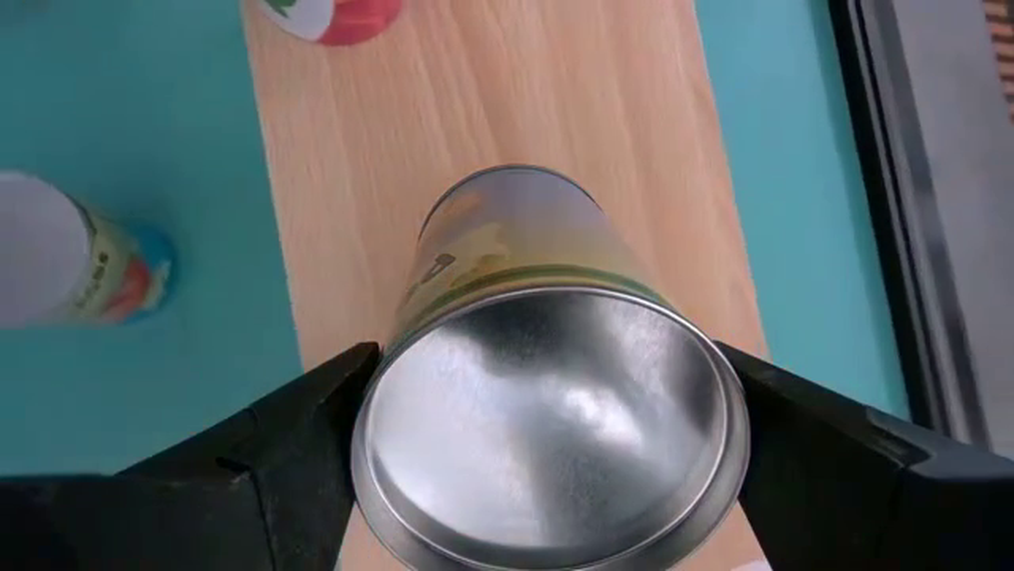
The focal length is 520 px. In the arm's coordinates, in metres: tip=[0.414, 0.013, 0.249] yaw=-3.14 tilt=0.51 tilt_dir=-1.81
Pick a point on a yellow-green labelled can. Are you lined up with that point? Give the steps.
Yellow-green labelled can: pixel (523, 252)
Where the gripper would land: (553, 370)
Offset right in the picture ≈ -0.011 m
Offset up in the picture ≈ 0.020 m
Picture right, in the arm's axes = (cos(yaw), sin(yaw)) = (cos(-3.14), sin(-3.14)) = (-1.000, -0.002)
Picture up, in the arm's axes = (-sin(yaw), cos(yaw)) = (0.002, -1.000)
Move = offset right × picture right + offset up × picture up = -0.011 × (-1.000, -0.002) + 0.020 × (0.002, -1.000) = (0.011, -0.020) m
Goal = tip + move = (0.414, 0.013) + (0.011, -0.020) = (0.425, -0.007) m
Distance to move = √(0.011² + (-0.020)²) = 0.023 m
Lined up (within 0.02 m)? 0.023 ≥ 0.02, so no
